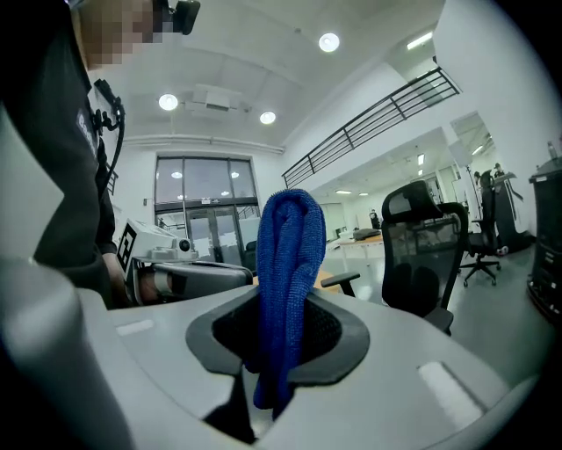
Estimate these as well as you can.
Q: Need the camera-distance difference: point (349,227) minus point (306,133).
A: 2.46 m
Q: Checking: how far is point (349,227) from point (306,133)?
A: 5.22 m
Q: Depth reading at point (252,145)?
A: 4.79 m
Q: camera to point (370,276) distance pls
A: 2.14 m
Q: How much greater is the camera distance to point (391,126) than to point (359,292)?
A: 0.41 m
